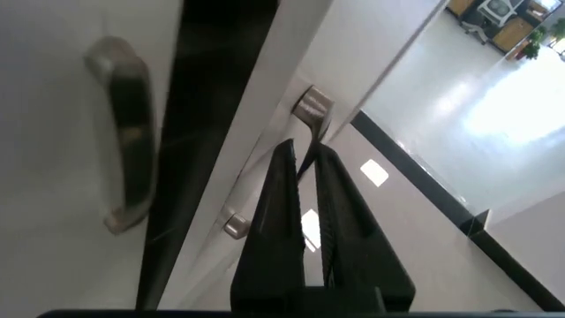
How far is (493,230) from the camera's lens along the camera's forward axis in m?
1.274
